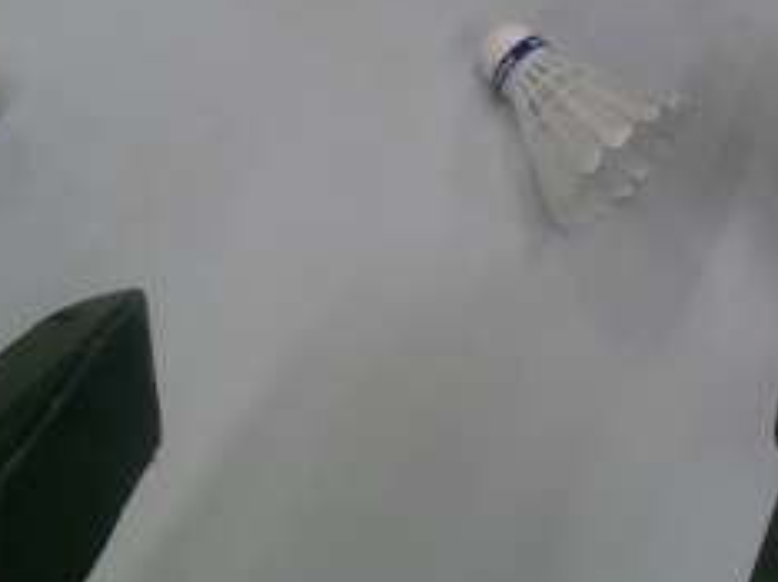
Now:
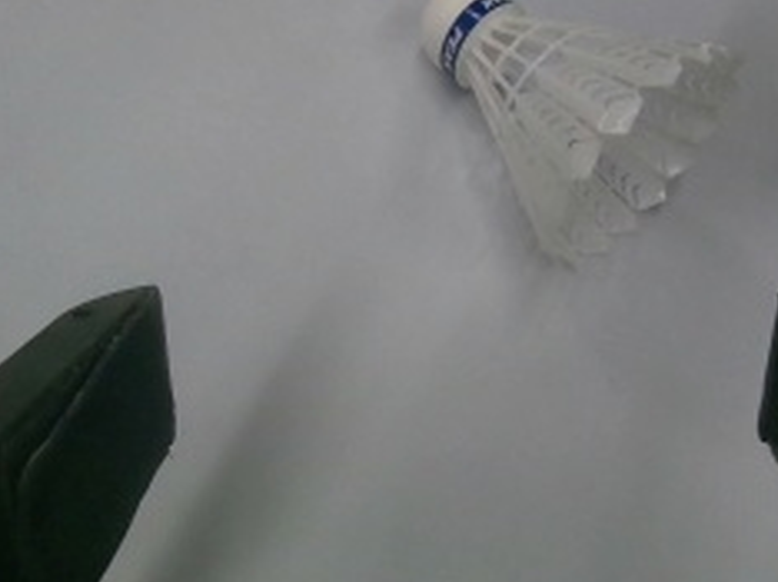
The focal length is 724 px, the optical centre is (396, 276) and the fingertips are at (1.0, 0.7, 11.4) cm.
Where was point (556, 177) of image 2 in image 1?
[572, 170]
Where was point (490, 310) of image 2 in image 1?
[509, 255]
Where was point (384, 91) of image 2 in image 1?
[448, 92]
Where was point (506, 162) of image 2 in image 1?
[531, 154]
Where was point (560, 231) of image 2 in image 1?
[563, 206]
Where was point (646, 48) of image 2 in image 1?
[638, 93]
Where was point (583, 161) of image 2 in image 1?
[591, 162]
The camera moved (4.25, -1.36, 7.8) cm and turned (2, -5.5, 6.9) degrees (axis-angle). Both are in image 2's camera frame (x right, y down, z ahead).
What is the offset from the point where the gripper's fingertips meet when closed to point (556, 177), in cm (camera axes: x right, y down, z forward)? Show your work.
In image 1: (572, 170)
Lens distortion: small
Without the rotation = (572, 170) rotated by (-2, 5.5, -6.9) degrees = (633, 168)
Parallax in x = 633 - 556 = 77 px
Pixels from centre = 633 - 396 = 237 px
Depth = (focal length * move right - pixels from centre * move ahead) / parallax = (724 * 4.25 - 237 * 7.8) / 77 = (3077 - 1848.6) / 77 = 1228.4 / 77 = 16.0 cm
Right of the camera = (x - centre x) * depth / focal length = (556 - 396) * 16.0 / 724 = 3.5 cm
Down from the camera = (y - centre y) * depth / focal length = (177 - 276) * 16.0 / 724 = -2.2 cm
From the fingertips = (right, down, depth) - fingertips = (3.5, -2.2, 16.0) - (1.0, 0.7, 11.4) = (2.5, -2.9, 4.6) cm
Is that point where the fingertips would close? no
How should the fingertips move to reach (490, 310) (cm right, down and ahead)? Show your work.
In image 1: (509, 255)
Lens distortion: small
Without the rotation = (509, 255) rotated by (-2, 5.5, -6.9) degrees = (579, 262)
Parallax in x = 579 - 490 = 89 px
Pixels from centre = 579 - 396 = 183 px
Depth = (focal length * move right - pixels from centre * move ahead) / parallax = (724 * 4.25 - 183 * 7.8) / 89 = (3077 - 1427.4) / 89 = 1649.6 / 89 = 18.5 cm
Right of the camera = (x - centre x) * depth / focal length = (490 - 396) * 18.5 / 724 = 2.4 cm
Down from the camera = (y - centre y) * depth / focal length = (310 - 276) * 18.5 / 724 = 0.9 cm
From the fingertips = (right, down, depth) - fingertips = (2.4, 0.9, 18.5) - (1.0, 0.7, 11.4) = (1.4, 0.2, 7.1) cm
Is that point where the fingertips would close? no
